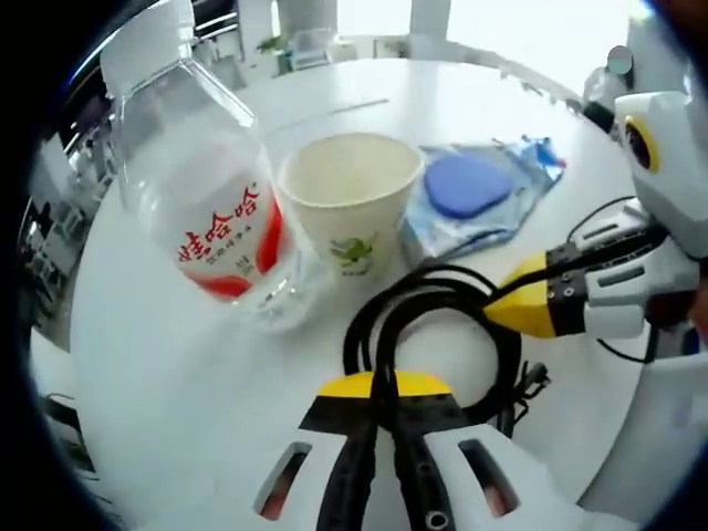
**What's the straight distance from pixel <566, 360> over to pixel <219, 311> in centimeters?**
27.7 cm

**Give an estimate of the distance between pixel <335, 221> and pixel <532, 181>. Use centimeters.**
25.1 cm

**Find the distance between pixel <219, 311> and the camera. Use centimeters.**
15.0 cm

